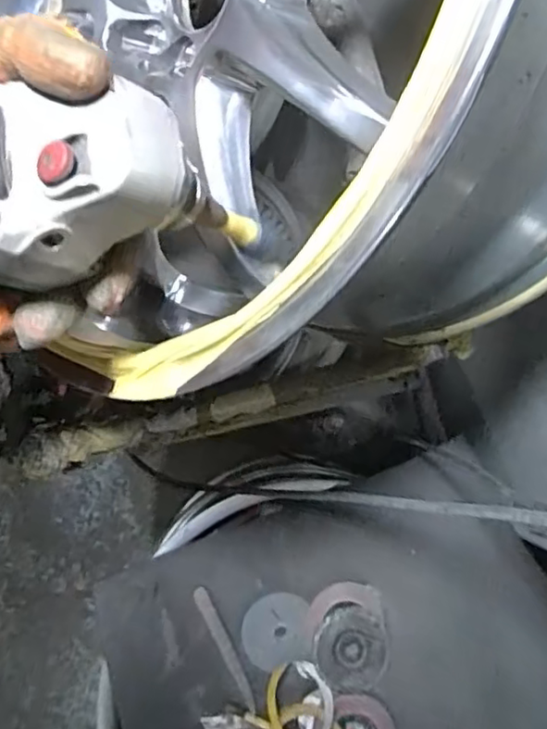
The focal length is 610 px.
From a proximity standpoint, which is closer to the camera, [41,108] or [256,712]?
[41,108]

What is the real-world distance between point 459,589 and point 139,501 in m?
0.593

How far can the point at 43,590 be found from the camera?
43.62 inches

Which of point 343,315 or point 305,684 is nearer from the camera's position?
point 343,315

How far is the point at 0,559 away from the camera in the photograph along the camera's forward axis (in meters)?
1.112

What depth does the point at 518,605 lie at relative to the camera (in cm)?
72.9

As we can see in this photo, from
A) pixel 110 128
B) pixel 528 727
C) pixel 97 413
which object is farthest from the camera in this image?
pixel 528 727

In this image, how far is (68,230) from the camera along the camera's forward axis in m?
0.209

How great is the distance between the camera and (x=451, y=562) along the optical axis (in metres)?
0.748

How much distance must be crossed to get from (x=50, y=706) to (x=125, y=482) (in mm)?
368

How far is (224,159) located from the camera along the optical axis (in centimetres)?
32.5

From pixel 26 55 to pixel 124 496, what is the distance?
3.307 feet

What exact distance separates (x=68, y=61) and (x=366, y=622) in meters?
0.693

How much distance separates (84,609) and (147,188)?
105.1 cm

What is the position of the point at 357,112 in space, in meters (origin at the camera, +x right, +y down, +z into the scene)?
(0.037, -0.113, 0.264)

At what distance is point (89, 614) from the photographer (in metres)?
1.104

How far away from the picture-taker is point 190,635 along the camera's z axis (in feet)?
2.397

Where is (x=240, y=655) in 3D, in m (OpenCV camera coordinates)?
(-0.038, 0.321, 0.729)

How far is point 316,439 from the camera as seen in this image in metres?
1.136

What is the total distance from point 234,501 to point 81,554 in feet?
1.605

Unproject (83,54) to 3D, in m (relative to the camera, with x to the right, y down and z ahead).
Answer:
(-0.063, -0.102, 0.190)

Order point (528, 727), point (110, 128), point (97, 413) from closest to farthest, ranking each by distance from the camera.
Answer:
point (110, 128)
point (97, 413)
point (528, 727)
